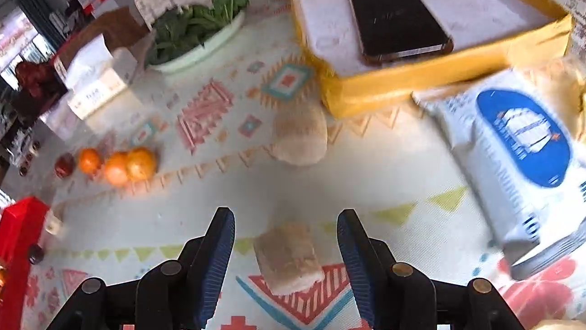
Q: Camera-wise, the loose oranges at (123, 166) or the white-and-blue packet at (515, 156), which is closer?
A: The white-and-blue packet is the nearer one.
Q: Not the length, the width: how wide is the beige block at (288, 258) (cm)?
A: 2.8 cm or so.
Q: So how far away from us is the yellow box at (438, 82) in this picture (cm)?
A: About 16.0 cm.
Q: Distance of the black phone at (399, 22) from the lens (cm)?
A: I'd estimate 22.4 cm.
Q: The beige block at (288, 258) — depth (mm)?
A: The beige block at (288, 258) sits about 121 mm away.
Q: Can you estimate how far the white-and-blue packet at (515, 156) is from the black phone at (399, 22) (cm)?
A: roughly 17.1 cm
